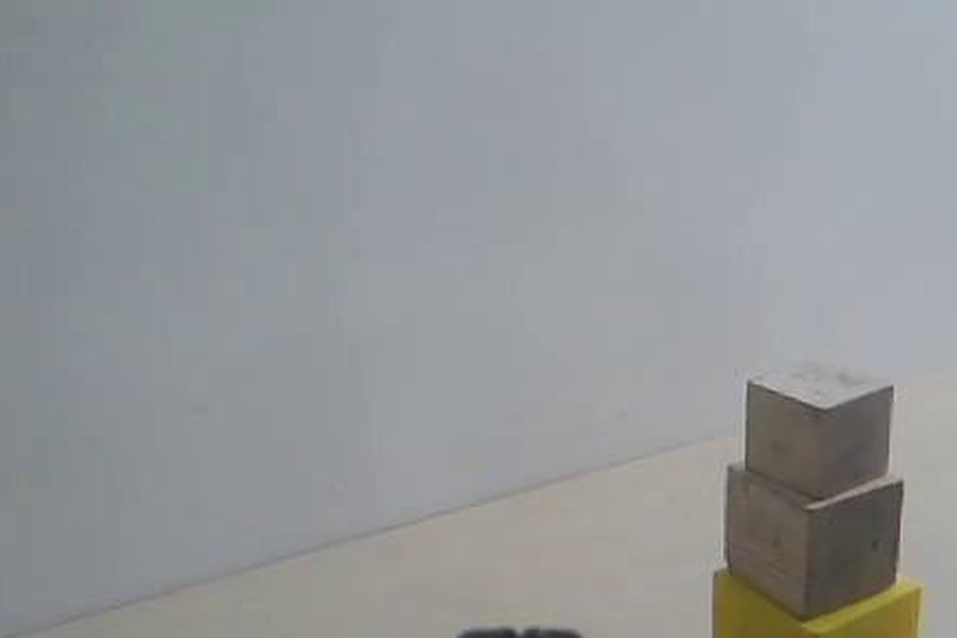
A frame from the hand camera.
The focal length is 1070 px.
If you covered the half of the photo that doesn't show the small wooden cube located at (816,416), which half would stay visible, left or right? Right
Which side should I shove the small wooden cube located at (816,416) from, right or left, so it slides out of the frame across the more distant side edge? Right
